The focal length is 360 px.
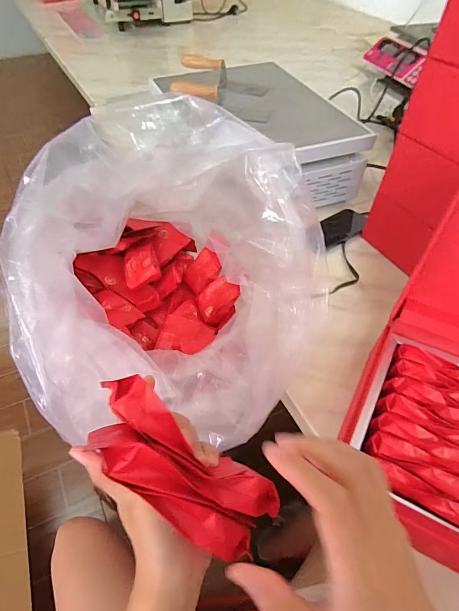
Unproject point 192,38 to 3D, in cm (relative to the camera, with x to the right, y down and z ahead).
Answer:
(-16.8, -113.6, 173.1)

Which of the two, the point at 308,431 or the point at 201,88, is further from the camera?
the point at 201,88

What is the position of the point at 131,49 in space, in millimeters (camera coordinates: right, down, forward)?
(-424, -1067, 1676)

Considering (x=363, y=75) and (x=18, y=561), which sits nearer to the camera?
(x=18, y=561)

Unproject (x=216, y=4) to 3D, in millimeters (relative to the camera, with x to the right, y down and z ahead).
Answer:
(-67, -1351, 1848)

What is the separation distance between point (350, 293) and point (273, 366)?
257 millimetres

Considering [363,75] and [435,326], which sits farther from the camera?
[363,75]

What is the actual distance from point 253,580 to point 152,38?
6.561 ft

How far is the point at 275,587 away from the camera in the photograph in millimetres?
172

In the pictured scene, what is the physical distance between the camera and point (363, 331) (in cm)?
56.4

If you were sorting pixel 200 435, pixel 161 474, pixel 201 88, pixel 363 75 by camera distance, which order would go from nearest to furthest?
pixel 161 474 < pixel 200 435 < pixel 201 88 < pixel 363 75

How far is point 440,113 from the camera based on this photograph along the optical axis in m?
0.53

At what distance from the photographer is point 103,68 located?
1612mm

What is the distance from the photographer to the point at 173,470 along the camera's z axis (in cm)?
21.3

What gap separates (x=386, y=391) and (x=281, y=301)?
167 millimetres

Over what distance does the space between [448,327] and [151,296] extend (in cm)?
43.3

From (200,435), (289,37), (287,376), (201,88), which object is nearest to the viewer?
(200,435)

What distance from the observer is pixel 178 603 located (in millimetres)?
217

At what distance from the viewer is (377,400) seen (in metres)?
0.42

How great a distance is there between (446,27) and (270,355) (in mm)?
446

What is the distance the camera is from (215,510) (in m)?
0.22

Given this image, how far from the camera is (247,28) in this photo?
1.78 meters

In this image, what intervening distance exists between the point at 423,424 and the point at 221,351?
9.65 inches
